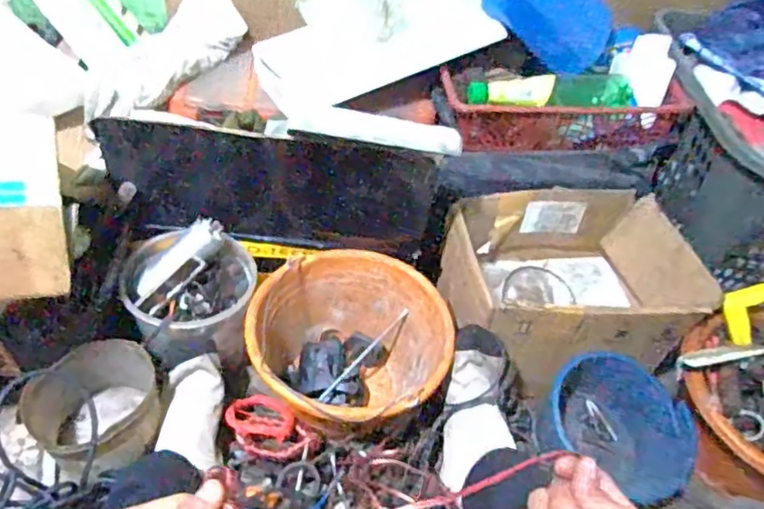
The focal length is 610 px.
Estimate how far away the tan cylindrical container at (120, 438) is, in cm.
79.6
